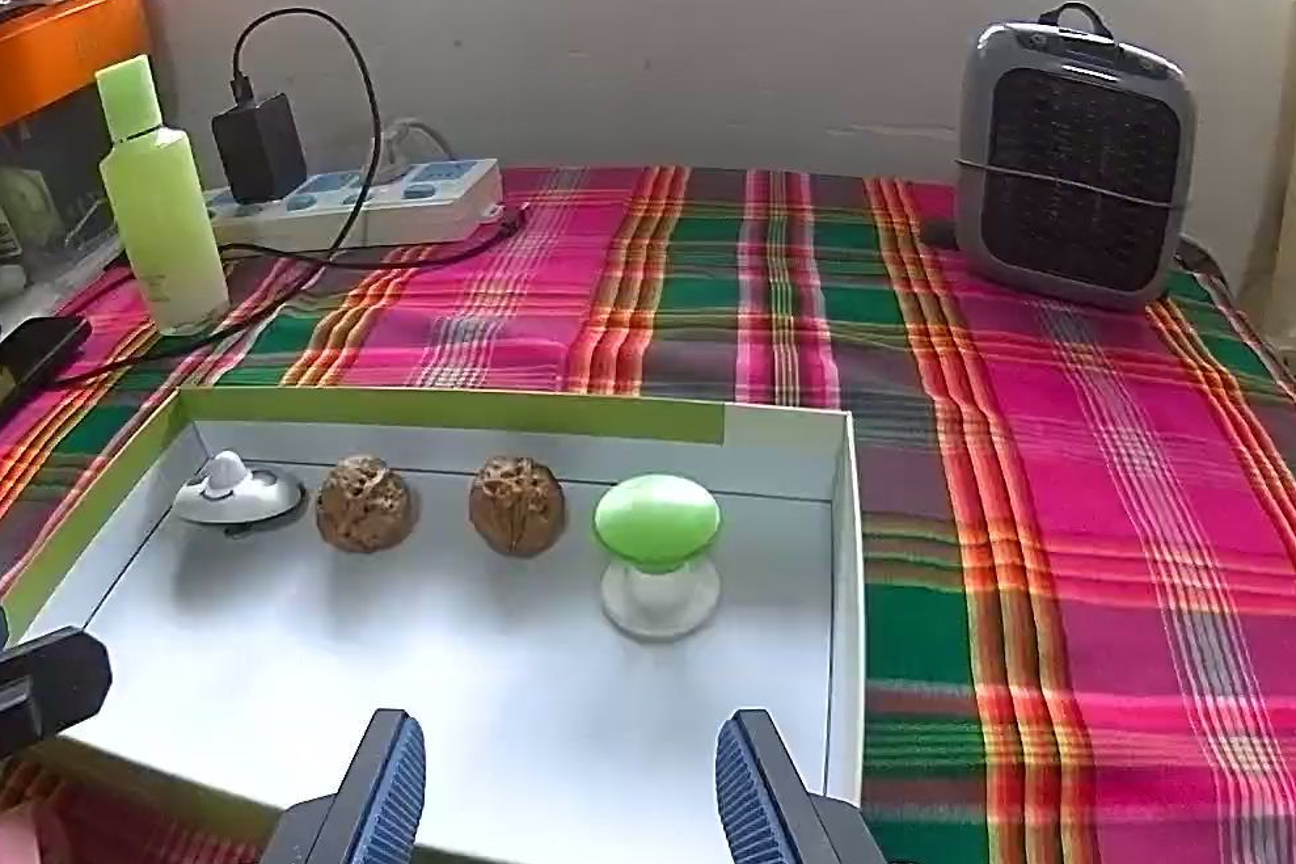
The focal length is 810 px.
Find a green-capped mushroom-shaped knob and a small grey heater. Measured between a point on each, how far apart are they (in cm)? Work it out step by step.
Green-capped mushroom-shaped knob: pixel (651, 522), depth: about 20.4 cm
Small grey heater: pixel (1075, 126), depth: about 27.4 cm
Offset across the image: about 27.3 cm
Depth offset = 27.4 - 20.4 = 7.0 cm
Total distance = sqrt(offset across the image^2 + depth offset^2) = sqrt(27.3^2 + 7.0^2) = 28.2 cm
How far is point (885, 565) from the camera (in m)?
0.228
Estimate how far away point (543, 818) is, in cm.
18.3
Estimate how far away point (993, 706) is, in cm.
18.7
